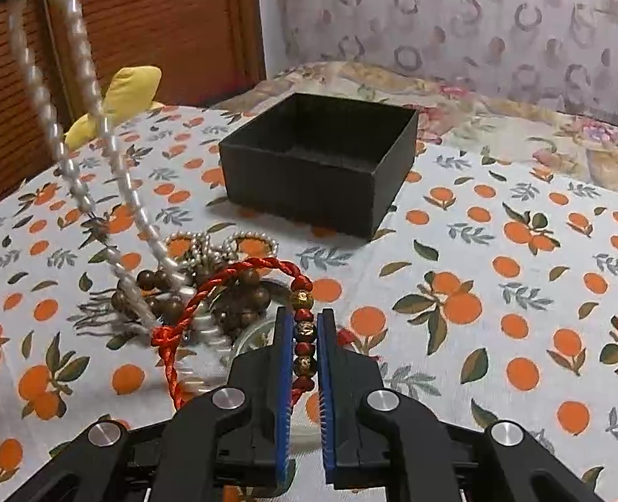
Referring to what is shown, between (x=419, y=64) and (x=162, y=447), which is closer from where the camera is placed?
(x=162, y=447)

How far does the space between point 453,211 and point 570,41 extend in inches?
75.74

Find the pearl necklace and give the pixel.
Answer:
(74, 46)

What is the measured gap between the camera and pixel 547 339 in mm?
208

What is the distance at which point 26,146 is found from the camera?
75.8cm

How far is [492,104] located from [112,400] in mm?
1366

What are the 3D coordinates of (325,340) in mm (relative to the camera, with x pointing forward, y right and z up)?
(103, 4, -24)

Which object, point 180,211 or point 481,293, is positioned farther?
point 180,211

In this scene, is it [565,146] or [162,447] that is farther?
[565,146]

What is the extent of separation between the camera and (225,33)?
123.0 centimetres

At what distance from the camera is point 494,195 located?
32.5cm

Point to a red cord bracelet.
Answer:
(236,285)

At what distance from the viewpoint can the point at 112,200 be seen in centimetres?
35.3

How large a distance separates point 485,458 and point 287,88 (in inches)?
51.55

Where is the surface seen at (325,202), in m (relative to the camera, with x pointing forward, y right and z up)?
(0.284, 0.012, 0.035)

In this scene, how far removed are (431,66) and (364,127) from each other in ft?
6.189

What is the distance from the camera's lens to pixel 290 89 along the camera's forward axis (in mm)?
1226

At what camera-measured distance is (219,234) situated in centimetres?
30.5

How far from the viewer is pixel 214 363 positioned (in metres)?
0.216
